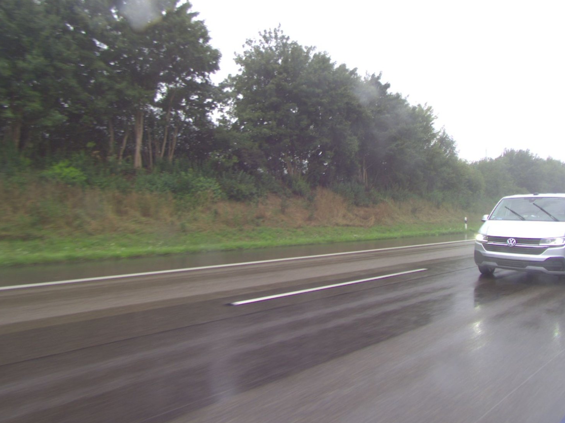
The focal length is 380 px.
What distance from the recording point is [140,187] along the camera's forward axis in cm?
1796

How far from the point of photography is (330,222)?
79.1 ft

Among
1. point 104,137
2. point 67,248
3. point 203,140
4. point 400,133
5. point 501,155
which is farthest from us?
point 501,155

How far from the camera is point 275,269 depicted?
31.5ft

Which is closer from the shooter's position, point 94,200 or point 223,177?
point 94,200

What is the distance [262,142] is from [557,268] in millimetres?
19062

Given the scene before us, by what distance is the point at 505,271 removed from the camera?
326 inches

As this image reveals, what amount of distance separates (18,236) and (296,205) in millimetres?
15129

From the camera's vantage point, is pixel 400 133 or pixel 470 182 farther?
pixel 470 182

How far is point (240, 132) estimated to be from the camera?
2489cm

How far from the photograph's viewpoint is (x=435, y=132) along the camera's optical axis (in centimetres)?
3630

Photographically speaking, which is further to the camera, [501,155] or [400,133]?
[501,155]

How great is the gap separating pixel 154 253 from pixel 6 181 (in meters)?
6.67

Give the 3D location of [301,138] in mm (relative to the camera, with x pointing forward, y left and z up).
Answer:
(28131, -1382, 5170)

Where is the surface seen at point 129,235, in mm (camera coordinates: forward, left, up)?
(15536, 6206, -915)

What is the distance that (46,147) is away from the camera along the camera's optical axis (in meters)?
17.8

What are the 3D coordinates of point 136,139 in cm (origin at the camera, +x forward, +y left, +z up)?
(2070, 790, 375)

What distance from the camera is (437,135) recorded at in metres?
36.2

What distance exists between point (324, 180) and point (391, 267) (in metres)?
20.8

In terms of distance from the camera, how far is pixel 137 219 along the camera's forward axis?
54.6 feet

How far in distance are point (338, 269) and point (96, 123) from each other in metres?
15.6

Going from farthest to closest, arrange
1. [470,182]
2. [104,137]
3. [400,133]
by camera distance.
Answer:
[470,182], [400,133], [104,137]

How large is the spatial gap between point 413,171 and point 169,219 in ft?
92.8
